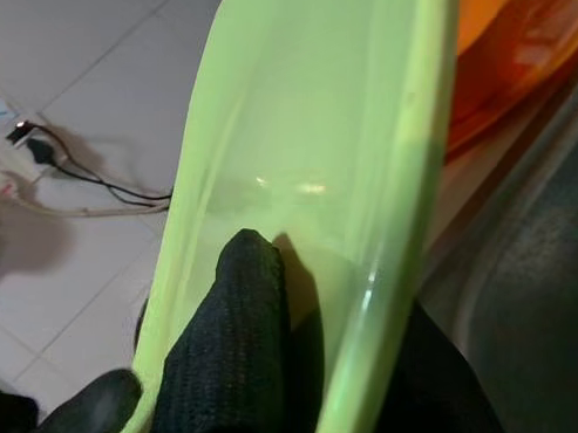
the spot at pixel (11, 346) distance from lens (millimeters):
725
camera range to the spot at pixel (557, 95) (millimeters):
284
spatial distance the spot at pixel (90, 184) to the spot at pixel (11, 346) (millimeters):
290
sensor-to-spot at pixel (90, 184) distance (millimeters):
762
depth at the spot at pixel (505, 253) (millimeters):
223
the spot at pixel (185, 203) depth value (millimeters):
212
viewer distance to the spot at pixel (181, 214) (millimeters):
214
